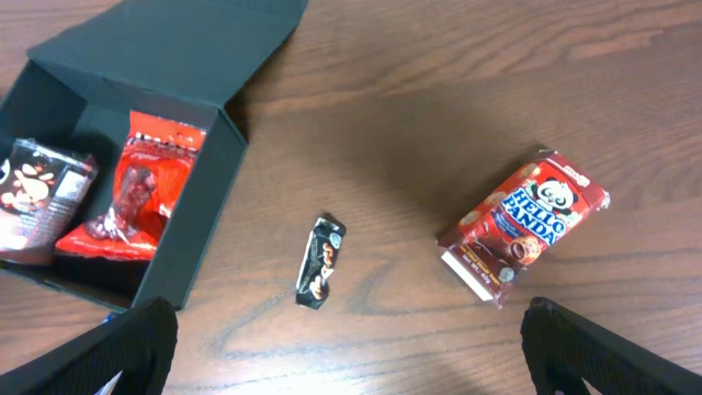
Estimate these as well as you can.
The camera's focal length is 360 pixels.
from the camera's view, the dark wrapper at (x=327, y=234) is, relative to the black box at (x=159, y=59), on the right.
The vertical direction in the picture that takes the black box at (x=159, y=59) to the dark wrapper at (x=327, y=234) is down.
